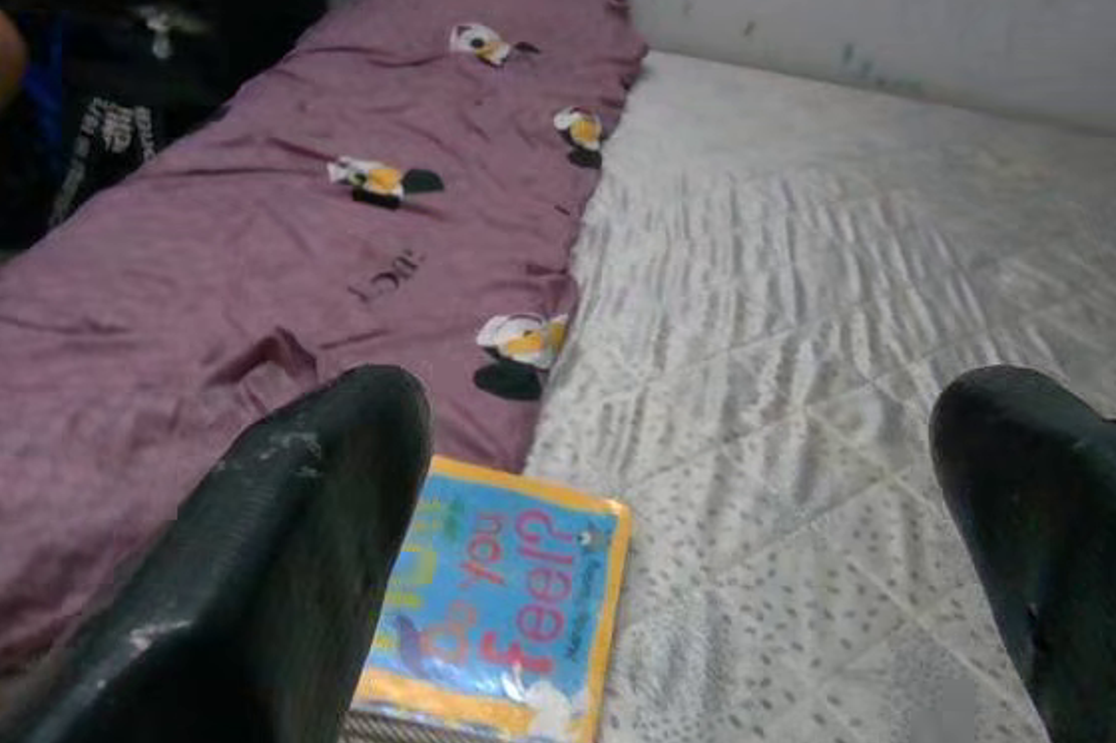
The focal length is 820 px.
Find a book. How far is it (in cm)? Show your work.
Location: (501, 598)
Edge pixels: (472, 729), (526, 478)
Span in the image = sqrt((526 - 472)^2 + (729 - 478)^2) = 257 px
Actual span: about 16.2 cm
Depth = focal length * actual span / span in the image = 820 * 16.2 / 257 = 51.7 cm
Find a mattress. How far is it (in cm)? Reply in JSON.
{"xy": [804, 251], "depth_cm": 93.2}
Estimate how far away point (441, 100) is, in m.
1.07
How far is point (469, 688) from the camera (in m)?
0.45
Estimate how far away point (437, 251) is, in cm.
79.2
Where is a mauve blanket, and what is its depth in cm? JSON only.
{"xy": [377, 206], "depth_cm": 85.6}
